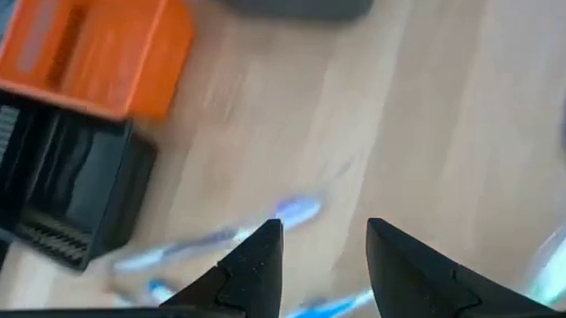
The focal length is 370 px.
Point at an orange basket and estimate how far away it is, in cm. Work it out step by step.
Location: (93, 56)
Edges: (17, 6), (185, 58)
Size in pixels = sqrt((185 - 17)**2 + (58 - 6)**2) = 176 px
Actual size ~ 14.9 cm
Depth = focal length * actual size / size in pixels = 370 * 14.9 / 176 = 31.3 cm
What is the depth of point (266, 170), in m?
0.269
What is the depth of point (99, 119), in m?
0.316
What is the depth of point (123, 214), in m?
0.271
